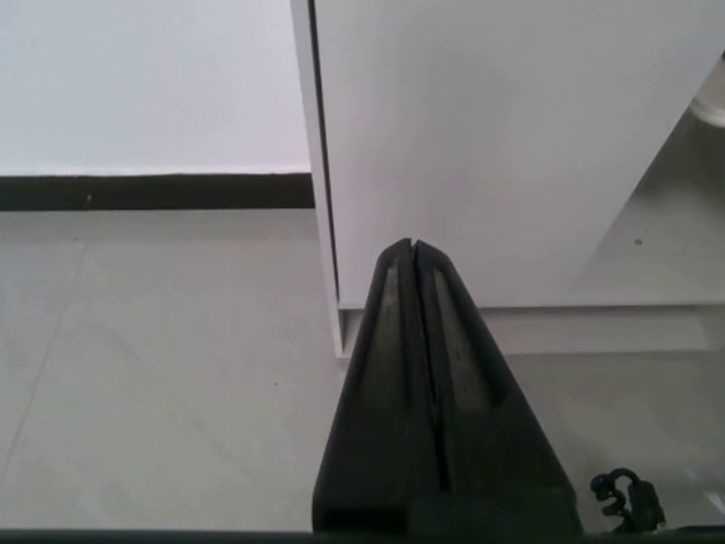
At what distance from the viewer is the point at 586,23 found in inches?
9.66

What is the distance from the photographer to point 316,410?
1.747 ft

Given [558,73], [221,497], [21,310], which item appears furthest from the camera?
[21,310]

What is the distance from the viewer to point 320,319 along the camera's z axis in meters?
0.59

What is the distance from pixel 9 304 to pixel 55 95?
255 mm

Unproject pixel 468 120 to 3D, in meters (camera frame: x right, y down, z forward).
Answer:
(0.063, -0.090, 0.291)

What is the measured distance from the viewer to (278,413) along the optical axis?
52.9 centimetres

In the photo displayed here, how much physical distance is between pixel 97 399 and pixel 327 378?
250 mm

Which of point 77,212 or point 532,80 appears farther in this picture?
point 77,212

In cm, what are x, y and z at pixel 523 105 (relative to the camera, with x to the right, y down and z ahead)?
(9.3, -9.7, 28.3)

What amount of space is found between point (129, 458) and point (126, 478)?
0.02 metres

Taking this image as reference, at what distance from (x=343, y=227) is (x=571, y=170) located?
0.536 ft

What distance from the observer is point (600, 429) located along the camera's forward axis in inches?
20.68

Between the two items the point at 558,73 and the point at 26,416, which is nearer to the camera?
the point at 558,73

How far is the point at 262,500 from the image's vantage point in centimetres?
48.1

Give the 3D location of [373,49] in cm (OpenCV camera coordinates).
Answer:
(0.5, -11.5, 25.3)

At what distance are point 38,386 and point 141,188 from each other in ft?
0.87

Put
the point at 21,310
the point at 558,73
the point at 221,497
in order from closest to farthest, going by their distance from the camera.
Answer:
the point at 558,73
the point at 221,497
the point at 21,310

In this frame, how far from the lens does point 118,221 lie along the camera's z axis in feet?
2.17

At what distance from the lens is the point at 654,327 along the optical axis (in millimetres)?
580

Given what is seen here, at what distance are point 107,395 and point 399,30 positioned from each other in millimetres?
489

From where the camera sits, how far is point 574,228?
0.38 meters
